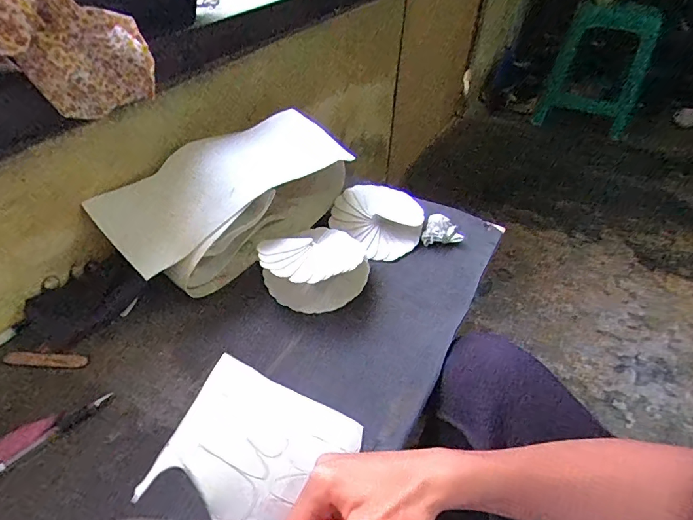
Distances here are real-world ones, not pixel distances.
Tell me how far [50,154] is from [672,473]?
0.670 metres

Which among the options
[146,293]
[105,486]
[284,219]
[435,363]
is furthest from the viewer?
[284,219]

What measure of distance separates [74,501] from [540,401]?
45.3 cm

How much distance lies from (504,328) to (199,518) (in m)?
0.951

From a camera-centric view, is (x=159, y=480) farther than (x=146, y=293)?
No

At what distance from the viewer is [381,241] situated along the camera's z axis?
0.656 m

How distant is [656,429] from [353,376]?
81.1cm

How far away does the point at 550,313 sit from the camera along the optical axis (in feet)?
3.785

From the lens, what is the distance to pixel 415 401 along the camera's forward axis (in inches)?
18.69

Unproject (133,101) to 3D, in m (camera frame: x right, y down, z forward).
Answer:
(-0.271, -0.201, 0.565)

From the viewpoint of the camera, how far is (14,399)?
1.490 ft

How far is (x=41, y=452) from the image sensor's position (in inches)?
16.40

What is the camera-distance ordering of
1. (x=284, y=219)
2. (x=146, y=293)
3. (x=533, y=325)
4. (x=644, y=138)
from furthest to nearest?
(x=644, y=138) → (x=533, y=325) → (x=284, y=219) → (x=146, y=293)

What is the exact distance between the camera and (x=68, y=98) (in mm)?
491

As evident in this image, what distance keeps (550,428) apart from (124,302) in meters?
0.510

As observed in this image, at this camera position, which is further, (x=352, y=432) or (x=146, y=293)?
(x=146, y=293)

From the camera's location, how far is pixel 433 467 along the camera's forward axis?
0.333 meters

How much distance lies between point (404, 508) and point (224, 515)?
0.133 meters

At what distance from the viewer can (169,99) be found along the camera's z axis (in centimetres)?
60.5

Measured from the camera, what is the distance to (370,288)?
23.12 inches

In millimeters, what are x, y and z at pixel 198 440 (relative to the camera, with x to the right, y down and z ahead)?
(-114, 139, 342)

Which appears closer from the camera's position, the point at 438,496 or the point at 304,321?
the point at 438,496

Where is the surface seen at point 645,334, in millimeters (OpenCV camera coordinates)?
(746, 185, 1110)
